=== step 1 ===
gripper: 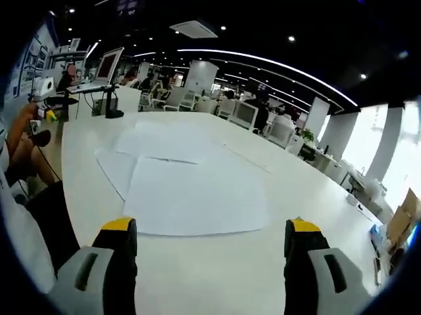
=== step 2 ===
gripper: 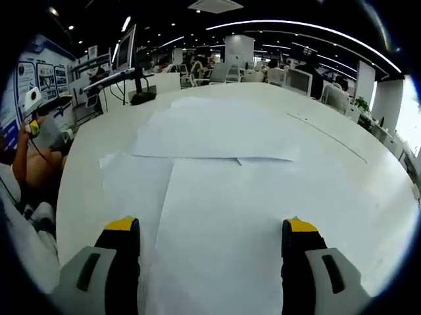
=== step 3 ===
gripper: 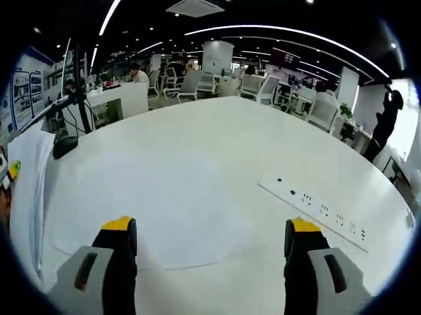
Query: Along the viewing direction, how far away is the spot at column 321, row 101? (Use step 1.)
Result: 148.2 in.
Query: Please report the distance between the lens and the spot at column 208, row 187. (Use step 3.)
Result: 7.7 in.
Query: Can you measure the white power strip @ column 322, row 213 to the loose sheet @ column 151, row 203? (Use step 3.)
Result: 10.2 in.
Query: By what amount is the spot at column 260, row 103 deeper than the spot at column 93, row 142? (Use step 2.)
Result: 6.5 in.
